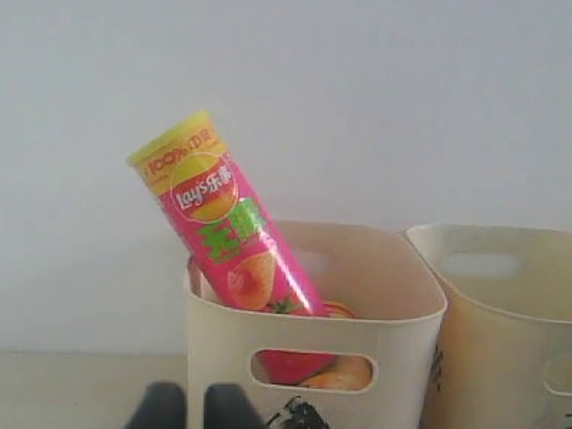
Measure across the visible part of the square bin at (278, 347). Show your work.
True size ≈ 15.8 cm
Endpoints: (189, 327), (426, 382)
Size in pixels = √((426 - 189)² + (382 - 327)²) = 243 px
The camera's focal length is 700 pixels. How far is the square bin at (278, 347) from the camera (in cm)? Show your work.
Distance = focal length · true size / size in pixels = 700 · 15.8 / 243 = 45.5 cm
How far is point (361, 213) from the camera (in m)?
0.658
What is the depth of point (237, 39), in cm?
60.6
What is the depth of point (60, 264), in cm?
67.1
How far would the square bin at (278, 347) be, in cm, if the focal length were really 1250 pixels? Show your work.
Distance = focal length · true size / size in pixels = 1250 · 15.8 / 243 = 81.3 cm
